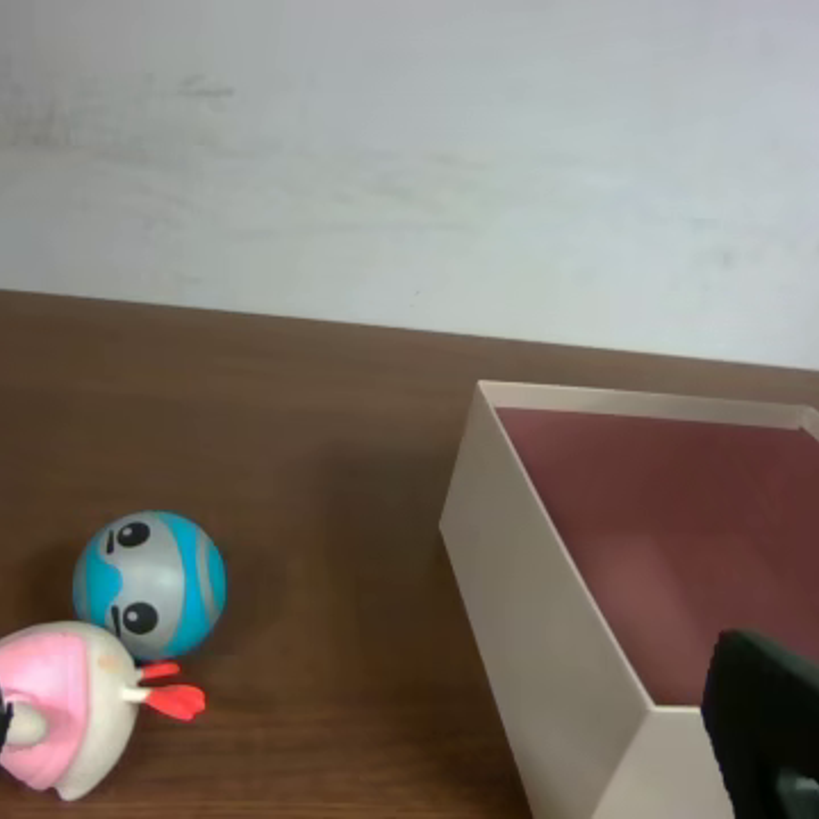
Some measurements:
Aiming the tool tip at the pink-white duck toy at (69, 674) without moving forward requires 92 mm to the left and 106 mm down.
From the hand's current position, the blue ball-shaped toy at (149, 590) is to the left.
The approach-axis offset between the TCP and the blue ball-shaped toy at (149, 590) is 142 mm.
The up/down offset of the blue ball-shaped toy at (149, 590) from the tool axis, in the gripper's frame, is 105 mm down.
